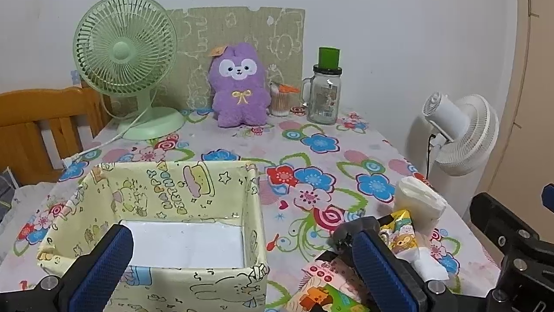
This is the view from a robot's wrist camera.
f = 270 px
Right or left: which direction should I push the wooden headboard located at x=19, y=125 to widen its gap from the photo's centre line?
left

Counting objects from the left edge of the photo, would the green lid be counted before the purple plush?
no

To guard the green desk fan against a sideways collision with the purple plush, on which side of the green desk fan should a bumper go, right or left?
right

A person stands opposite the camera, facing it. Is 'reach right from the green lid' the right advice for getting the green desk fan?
yes

